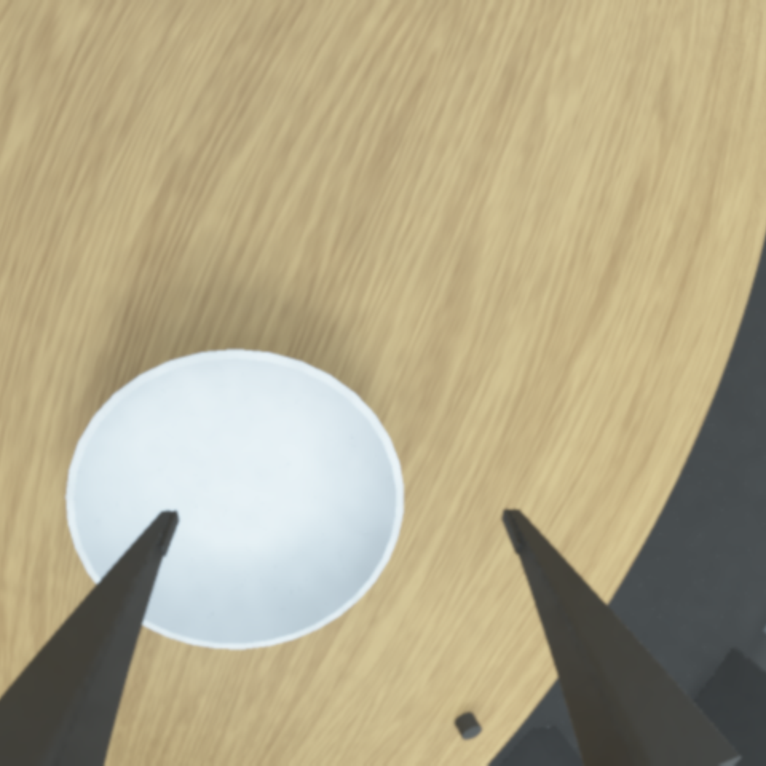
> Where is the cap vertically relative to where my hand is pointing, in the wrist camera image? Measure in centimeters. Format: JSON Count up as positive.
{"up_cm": -25.4}
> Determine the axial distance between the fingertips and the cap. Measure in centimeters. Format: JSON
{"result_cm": 5.7}
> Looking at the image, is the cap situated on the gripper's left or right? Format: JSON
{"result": "right"}
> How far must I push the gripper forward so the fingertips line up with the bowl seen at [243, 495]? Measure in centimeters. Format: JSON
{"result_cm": 6.8}
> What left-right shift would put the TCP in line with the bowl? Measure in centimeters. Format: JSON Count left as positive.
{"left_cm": 4.5}
